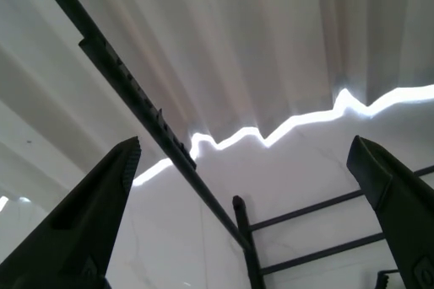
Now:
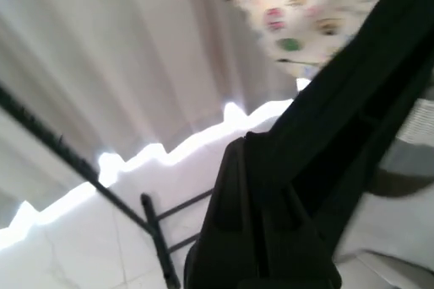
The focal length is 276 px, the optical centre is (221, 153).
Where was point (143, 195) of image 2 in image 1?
[235, 198]
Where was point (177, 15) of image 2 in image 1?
out of view
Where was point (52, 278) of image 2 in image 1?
[131, 273]
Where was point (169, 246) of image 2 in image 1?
[263, 266]
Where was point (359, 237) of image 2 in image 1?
out of view
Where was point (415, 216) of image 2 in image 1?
out of view
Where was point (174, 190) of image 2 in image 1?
[272, 196]
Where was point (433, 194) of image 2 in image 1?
out of view
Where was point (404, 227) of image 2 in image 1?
out of view
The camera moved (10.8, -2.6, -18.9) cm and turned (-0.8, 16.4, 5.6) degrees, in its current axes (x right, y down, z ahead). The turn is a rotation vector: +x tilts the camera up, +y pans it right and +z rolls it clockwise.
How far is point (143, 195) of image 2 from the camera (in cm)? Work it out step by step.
Match in image 1: (235, 198)
Lens distortion: small
With the camera's turn undone = (235, 198) rotated by (0.8, -16.4, -5.6) degrees = (159, 197)
Disparity in x = 159 − 143 = 16 px
Pixels from centre = 159 − 221 = -62 px
Depth = (focal length × move right − pixels from centre × move ahead) / disparity = (276 × 10.8 − (-62) × (-18.9)) / 16 = (2980.8 − 1171.8) / 16 = 1809 / 16 = 113.1 cm
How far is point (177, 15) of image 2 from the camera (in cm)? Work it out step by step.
Match in image 1: out of view, so can't triangulate
Depth by eye ≈ 88.8 cm
